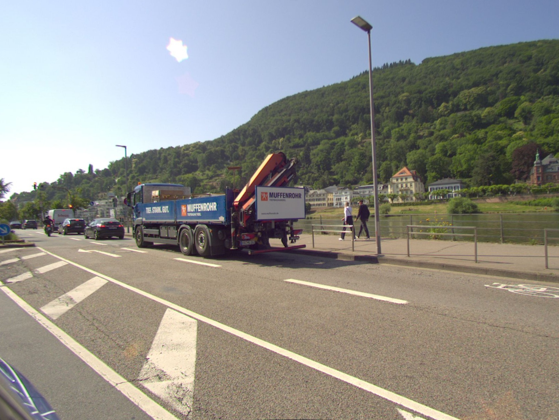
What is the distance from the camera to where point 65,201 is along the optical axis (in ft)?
184

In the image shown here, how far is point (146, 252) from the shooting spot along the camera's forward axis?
15604 millimetres

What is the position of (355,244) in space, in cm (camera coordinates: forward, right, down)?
(1445, 318, 139)

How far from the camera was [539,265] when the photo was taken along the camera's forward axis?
321 inches

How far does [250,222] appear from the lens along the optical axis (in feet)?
34.1

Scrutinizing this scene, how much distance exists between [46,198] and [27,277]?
79500 millimetres

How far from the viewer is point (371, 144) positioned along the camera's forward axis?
1104 cm

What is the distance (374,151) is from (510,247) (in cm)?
546

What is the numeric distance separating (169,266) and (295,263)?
3855mm

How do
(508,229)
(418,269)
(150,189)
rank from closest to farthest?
(418,269) < (508,229) < (150,189)

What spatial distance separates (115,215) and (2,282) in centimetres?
3925

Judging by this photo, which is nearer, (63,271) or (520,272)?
(520,272)

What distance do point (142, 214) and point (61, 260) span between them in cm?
437

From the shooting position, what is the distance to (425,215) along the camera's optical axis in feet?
47.4

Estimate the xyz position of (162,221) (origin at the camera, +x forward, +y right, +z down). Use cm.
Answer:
(1471, -484, 44)

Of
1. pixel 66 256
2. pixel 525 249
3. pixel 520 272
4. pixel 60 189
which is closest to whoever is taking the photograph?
pixel 520 272

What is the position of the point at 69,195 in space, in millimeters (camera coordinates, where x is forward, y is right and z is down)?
(57474, -33633, -2191)

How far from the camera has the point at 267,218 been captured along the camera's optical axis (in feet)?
33.8

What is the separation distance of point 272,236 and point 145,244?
8534 mm

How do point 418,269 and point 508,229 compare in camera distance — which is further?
point 508,229

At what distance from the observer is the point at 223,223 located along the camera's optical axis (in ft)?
36.4

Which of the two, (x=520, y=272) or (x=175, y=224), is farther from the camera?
(x=175, y=224)

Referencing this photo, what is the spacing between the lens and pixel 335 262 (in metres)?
10.7
